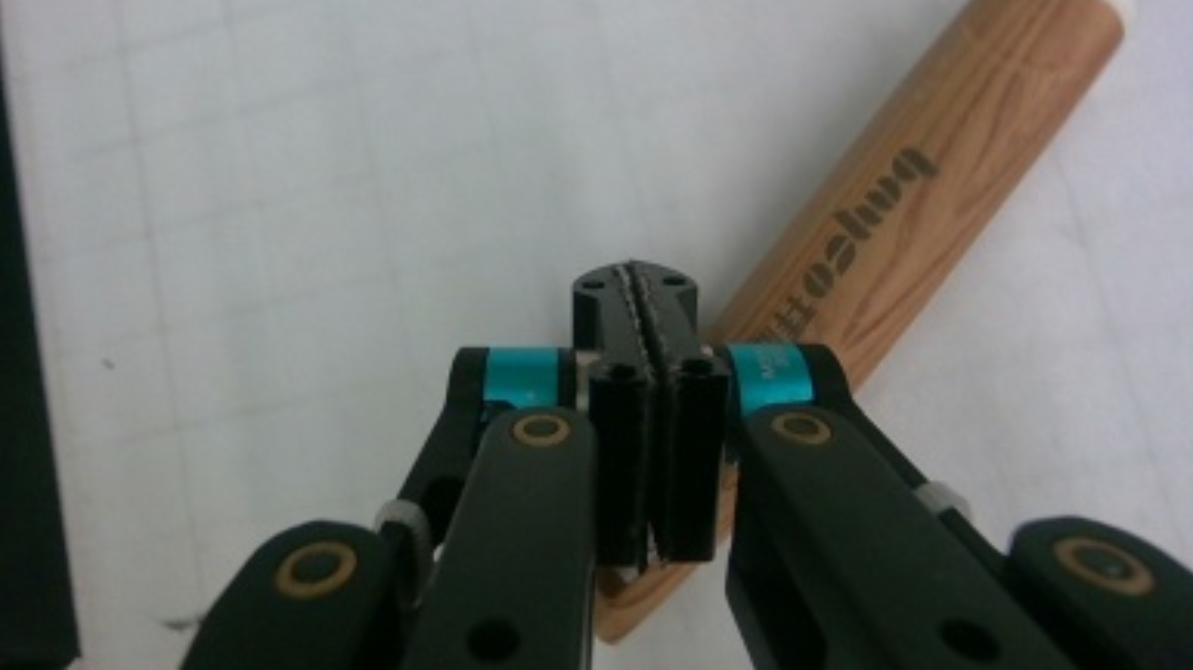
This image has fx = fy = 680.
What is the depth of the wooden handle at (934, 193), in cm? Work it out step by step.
Actual size ≈ 2.2 cm
Edge pixels: (863, 137), (980, 229)
Size in the image = √((980 − 863)² + (229 − 137)²) = 149 px
Distance from the camera = focal length × actual size / size in the image = 680 × 2.2 / 149 = 10.0 cm
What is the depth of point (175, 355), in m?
0.128
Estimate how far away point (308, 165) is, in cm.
12.9
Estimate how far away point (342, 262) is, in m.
0.126
